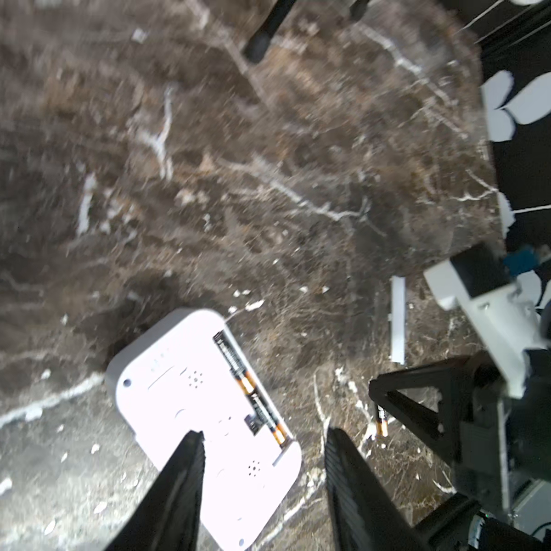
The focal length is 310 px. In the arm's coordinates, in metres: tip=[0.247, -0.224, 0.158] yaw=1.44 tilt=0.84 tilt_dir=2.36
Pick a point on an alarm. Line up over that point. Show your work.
Alarm: pixel (190, 396)
Spot straight below the gripper: (163, 387)
Error right in the image ≈ 0.016 m
Error up in the image ≈ -0.006 m
Image right, in the arm's axes = (cos(yaw), sin(yaw)) = (cos(1.44), sin(1.44)) = (0.130, 0.991)
Image up, in the arm's axes = (-sin(yaw), cos(yaw)) = (-0.991, 0.130)
Move = error right × image right + error up × image up = 0.016 × (0.130, 0.991) + (-0.006) × (-0.991, 0.130) = (0.008, 0.015) m
Target = tip + move = (0.247, -0.224) + (0.008, 0.015) = (0.255, -0.209) m
Length of the move = √(0.008² + 0.015²) = 0.017 m
Lined up before the move (within 0.02 m)? 0.017 < 0.02, so yes
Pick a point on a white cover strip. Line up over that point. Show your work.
White cover strip: pixel (397, 319)
Spot straight below the gripper: (163, 387)
Error right in the image ≈ 0.291 m
Error up in the image ≈ 0.037 m
Image right, in the arm's axes = (cos(yaw), sin(yaw)) = (cos(1.44), sin(1.44)) = (0.130, 0.991)
Image up, in the arm's axes = (-sin(yaw), cos(yaw)) = (-0.991, 0.130)
Move = error right × image right + error up × image up = 0.291 × (0.130, 0.991) + 0.037 × (-0.991, 0.130) = (0.001, 0.293) m
Target = tip + move = (0.247, -0.224) + (0.001, 0.293) = (0.248, 0.069) m
Length of the move = √(0.001² + 0.293²) = 0.293 m
Lined up before the move (within 0.02 m)? 0.293 ≥ 0.02, so no
